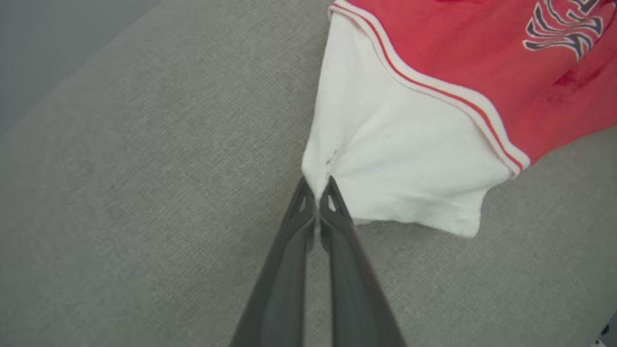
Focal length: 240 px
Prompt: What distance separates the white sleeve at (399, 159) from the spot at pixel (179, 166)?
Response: 15.8 centimetres

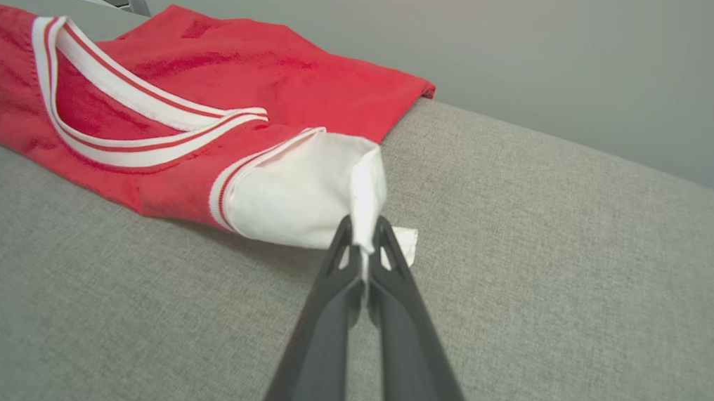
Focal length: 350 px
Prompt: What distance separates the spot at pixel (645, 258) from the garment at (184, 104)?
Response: 33.7 centimetres

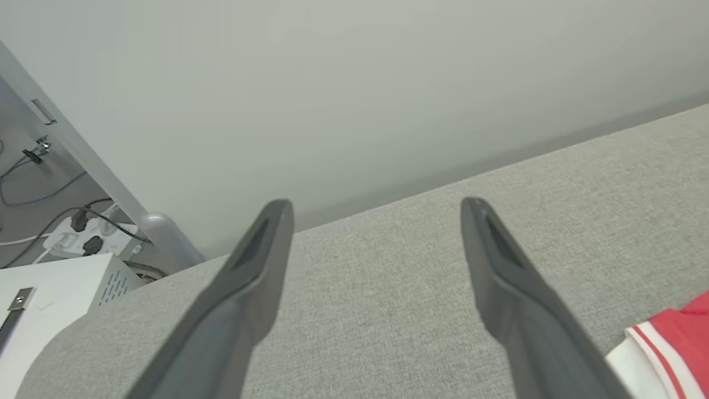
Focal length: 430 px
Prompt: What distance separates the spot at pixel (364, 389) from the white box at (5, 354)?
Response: 61.0 centimetres

